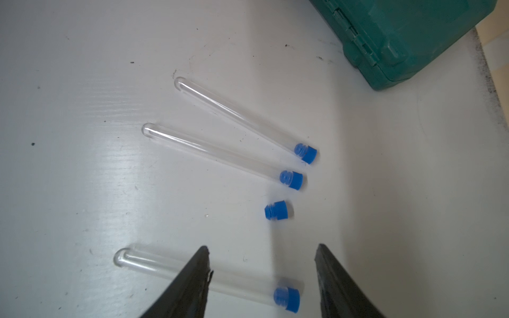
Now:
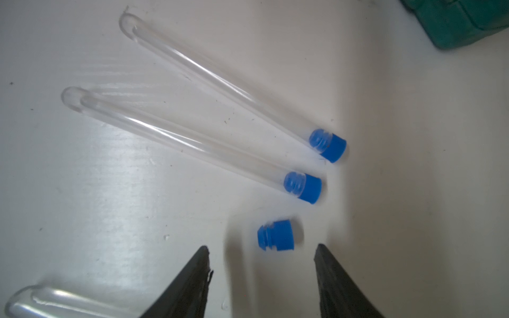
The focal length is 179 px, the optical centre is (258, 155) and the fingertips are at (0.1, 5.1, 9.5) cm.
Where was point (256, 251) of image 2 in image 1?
[264, 220]
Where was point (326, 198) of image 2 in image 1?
[307, 187]
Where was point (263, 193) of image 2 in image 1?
[266, 184]
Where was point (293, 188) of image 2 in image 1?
[285, 180]
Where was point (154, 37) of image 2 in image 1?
[194, 89]
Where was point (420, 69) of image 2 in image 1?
[363, 103]
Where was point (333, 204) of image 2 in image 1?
[312, 190]
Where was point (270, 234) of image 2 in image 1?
[272, 210]
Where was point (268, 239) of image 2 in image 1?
[271, 213]
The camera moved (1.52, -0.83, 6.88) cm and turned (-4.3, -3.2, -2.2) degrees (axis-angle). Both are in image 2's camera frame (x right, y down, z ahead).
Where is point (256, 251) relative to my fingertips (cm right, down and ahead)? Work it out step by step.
In image 1: (264, 220)
Lens distortion: small
Corrected for the turn = (264, 220) rotated by (4.3, 3.2, 2.2) degrees = (272, 206)
Parallax in y = 206 − 251 = -45 px
Pixels from centre = 206 − 155 = 51 px
Depth = (focal length × move down − pixels from centre × move ahead) ÷ parallax = (179 × (-0.83) − 51 × 6.88) ÷ (-45) = (-148.57 − 350.88) ÷ (-45) = -499.45 ÷ (-45) = 11.1 cm
Right of the camera ≈ -0.1 cm
Down from the camera ≈ 5.6 cm
From the fingertips = (right, down, depth) − fingertips = (-0.1, 5.6, 11.1) − (0.1, 5.1, 9.5) = (-0.2, 0.5, 1.6) cm
Between the fingers? maybe
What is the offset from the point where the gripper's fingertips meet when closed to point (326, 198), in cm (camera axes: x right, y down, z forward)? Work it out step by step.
In image 1: (307, 187)
Lens distortion: small
Corrected for the turn = (307, 187) rotated by (4.3, 3.2, 2.2) degrees = (316, 176)
Parallax in y = 176 − 198 = -22 px
Pixels from centre = 176 − 155 = 21 px
Depth = (focal length × move down − pixels from centre × move ahead) ÷ parallax = (179 × (-0.83) − 21 × 6.88) ÷ (-22) = (-148.57 − 144.48) ÷ (-22) = -293.05 ÷ (-22) = 13.3 cm
Right of the camera ≈ 5.0 cm
Down from the camera ≈ 3.0 cm
From the fingertips = (right, down, depth) − fingertips = (5.0, 3.0, 13.3) − (0.1, 5.1, 9.5) = (4.9, -2.1, 3.8) cm
Between the fingers? no
